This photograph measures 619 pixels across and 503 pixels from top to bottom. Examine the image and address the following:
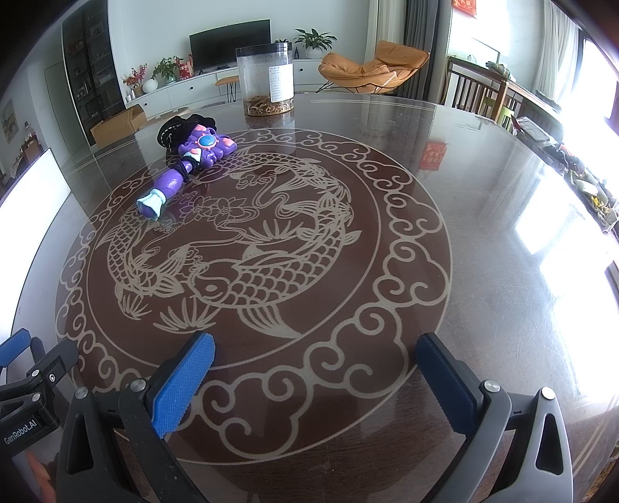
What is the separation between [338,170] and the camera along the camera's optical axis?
20.8 cm

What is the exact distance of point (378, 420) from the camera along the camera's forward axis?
93 mm

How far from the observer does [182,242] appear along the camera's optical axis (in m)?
0.157

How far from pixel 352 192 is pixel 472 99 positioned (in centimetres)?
236.0

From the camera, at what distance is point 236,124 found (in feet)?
0.961

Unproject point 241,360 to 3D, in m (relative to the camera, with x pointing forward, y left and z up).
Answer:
(0.110, 0.036, -0.048)

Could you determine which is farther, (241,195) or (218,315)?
(241,195)

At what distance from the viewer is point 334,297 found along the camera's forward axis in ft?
0.433

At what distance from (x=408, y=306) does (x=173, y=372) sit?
0.401 ft

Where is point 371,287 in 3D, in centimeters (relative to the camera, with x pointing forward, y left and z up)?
(13.6, -3.4, -1.3)

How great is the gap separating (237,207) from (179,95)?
2.916m

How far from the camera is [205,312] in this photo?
12.5 cm

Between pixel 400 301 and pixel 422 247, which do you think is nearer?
pixel 400 301

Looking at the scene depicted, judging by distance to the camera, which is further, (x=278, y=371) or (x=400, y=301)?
(x=400, y=301)

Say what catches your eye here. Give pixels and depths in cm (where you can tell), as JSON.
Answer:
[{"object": "clear jar", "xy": [267, 79]}, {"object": "purple toy", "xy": [185, 164], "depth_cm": 18.7}]

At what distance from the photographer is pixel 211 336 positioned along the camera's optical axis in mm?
110

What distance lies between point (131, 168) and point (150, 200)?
0.172 metres

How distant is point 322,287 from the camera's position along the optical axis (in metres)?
0.136
